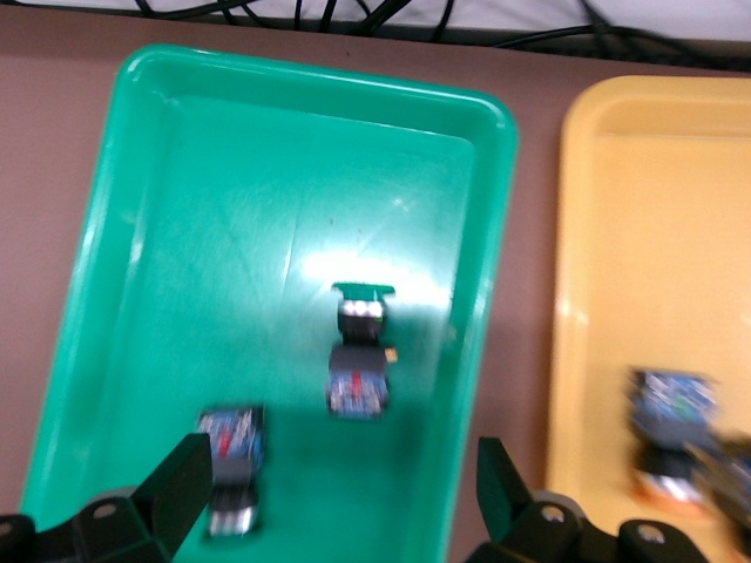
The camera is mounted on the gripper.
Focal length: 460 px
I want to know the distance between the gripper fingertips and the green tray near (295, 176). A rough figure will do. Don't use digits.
nineteen centimetres
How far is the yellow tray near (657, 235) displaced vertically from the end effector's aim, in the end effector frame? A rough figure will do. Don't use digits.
up: eight centimetres
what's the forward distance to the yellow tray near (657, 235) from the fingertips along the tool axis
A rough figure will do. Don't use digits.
thirteen centimetres
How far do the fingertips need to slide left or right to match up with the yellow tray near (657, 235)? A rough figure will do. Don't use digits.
right: nineteen centimetres
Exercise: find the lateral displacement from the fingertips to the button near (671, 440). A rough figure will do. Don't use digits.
right: eighteen centimetres
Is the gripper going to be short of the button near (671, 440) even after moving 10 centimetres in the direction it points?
no
